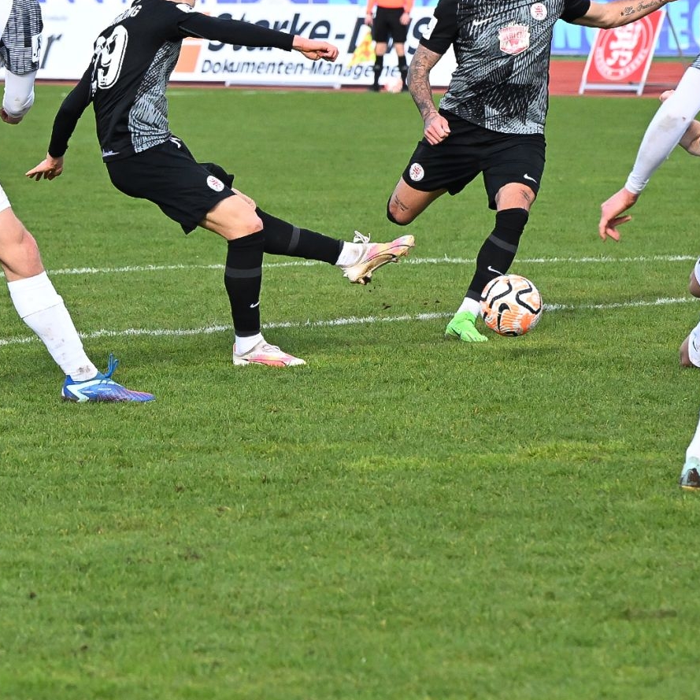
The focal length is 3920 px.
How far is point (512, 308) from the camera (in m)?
17.125
